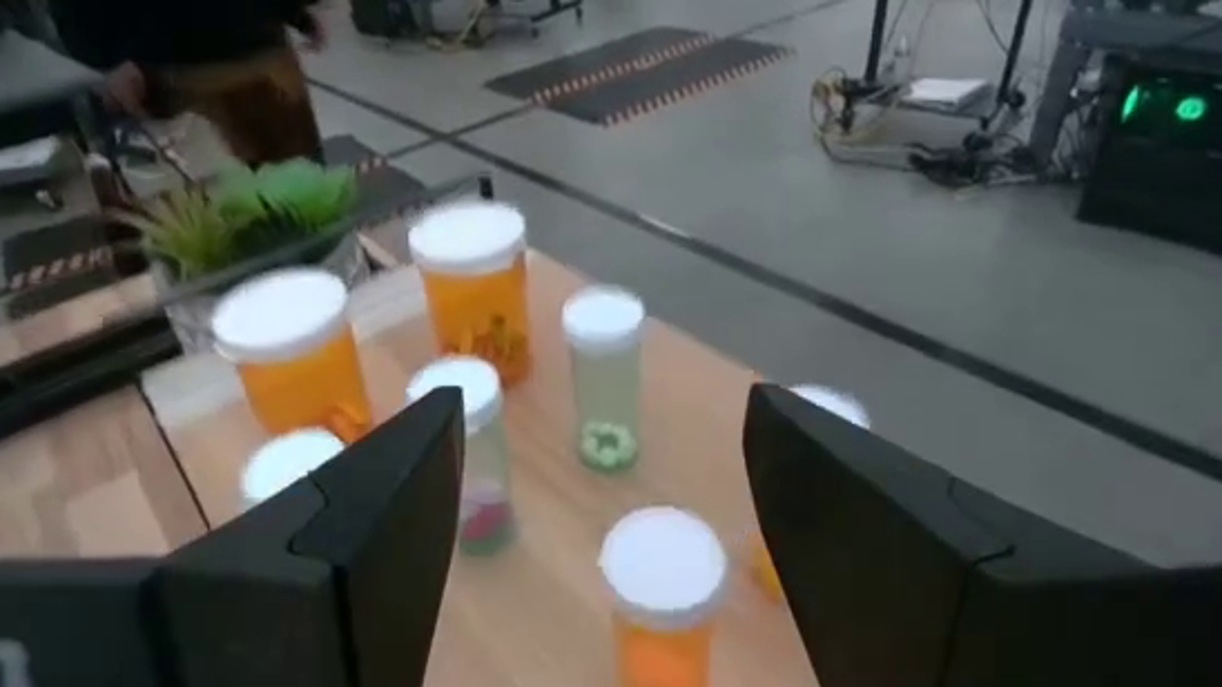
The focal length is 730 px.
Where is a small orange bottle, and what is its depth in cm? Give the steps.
Position in the image: (661, 549)
Opposite edges: (616, 598), (721, 598)
Apparent size = 721 - 616 = 105 px
True size ≈ 2.2 cm
Depth = focal length * true size / apparent size = 730 * 2.2 / 105 = 15.3 cm
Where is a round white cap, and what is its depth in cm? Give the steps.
Position in the image: (469, 235)
Opposite edges: (409, 238), (525, 238)
Apparent size = 525 - 409 = 116 px
True size ≈ 4.5 cm
Depth = focal length * true size / apparent size = 730 * 4.5 / 116 = 28.3 cm
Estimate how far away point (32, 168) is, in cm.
291.1
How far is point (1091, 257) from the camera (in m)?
2.07
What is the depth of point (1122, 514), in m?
1.35
